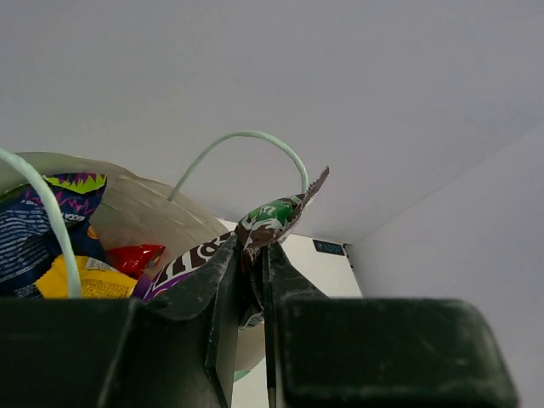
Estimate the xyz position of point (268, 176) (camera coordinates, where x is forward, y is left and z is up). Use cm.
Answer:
(59.5, -0.5, 5.5)

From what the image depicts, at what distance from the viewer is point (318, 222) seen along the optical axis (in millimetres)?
765

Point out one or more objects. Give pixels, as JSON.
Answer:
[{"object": "blue-purple bag", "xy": [43, 221]}, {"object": "small candy packet", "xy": [272, 219]}, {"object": "yellow pack", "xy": [84, 276]}]

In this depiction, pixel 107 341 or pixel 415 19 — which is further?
pixel 415 19

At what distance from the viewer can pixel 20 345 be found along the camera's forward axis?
0.031 m

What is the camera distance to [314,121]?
1.688 ft

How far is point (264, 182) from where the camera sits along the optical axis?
60.7cm

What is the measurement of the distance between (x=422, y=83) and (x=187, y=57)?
0.348 m

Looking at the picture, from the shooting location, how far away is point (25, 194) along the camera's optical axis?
0.206 m

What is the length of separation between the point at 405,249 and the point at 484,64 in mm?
439

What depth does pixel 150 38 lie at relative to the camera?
358 millimetres

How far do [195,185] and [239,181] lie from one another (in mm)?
75

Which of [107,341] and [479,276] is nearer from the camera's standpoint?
[107,341]

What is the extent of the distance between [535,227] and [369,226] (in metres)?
0.332

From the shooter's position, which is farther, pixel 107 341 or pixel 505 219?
pixel 505 219

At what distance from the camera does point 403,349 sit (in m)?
0.031

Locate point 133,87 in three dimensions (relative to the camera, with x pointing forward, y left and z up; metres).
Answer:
(0.401, 0.159, 0.144)

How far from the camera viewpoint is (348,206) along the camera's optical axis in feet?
2.434
